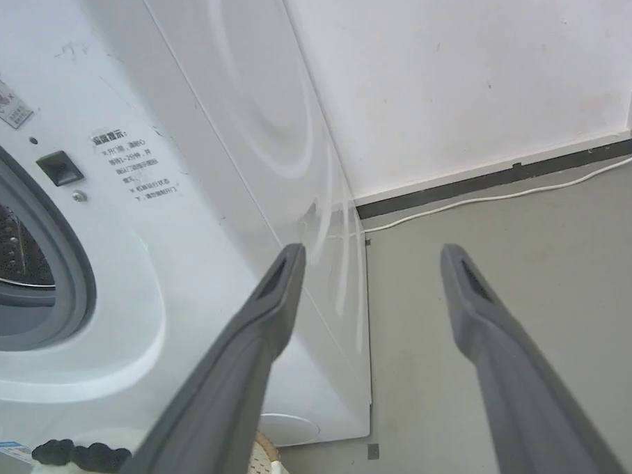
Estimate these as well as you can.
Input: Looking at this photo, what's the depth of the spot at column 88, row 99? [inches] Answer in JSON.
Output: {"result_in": 7.9}
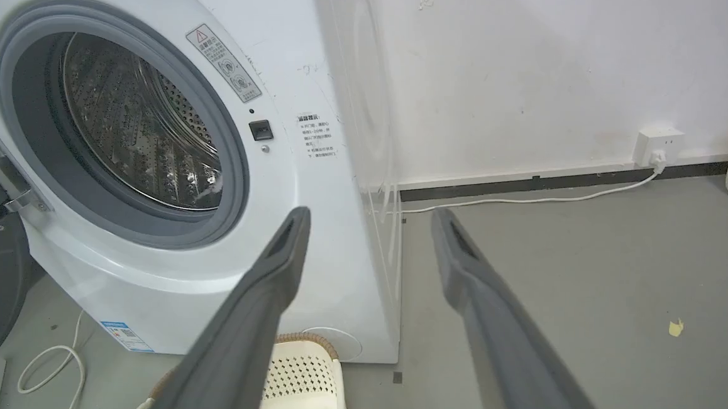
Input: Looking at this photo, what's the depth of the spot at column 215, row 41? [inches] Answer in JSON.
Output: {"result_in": 11.4}
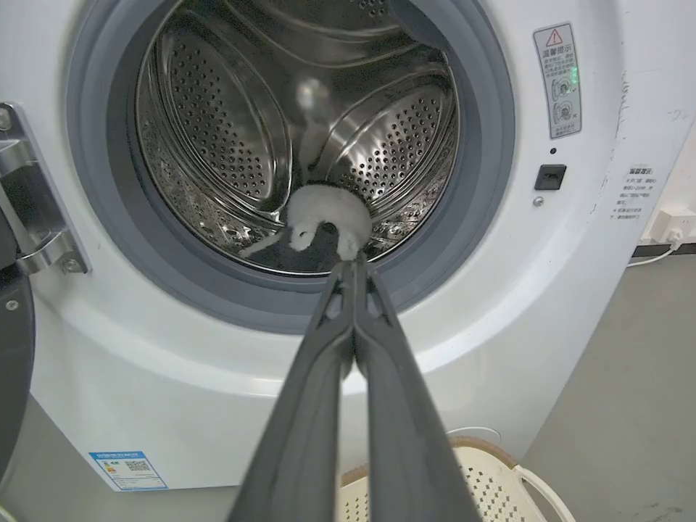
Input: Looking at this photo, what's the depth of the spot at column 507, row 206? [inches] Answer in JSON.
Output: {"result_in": 12.0}
